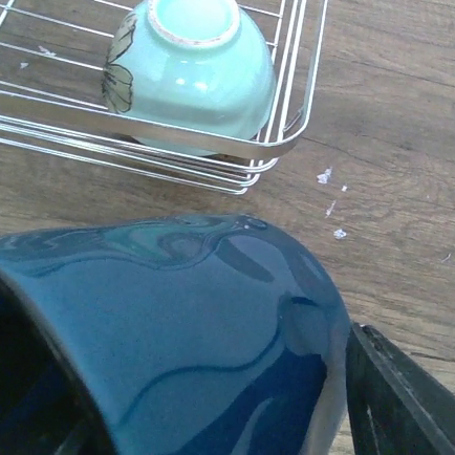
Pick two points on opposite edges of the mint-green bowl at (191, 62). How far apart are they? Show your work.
Real size ≈ 10.0 cm
Edge pixels: (113, 38), (272, 69)
Size in the image = √((272 - 113)² + (69 - 38)²) = 162 px
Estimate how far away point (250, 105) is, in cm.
25.5
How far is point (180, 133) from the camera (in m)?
0.177
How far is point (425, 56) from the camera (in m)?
0.368
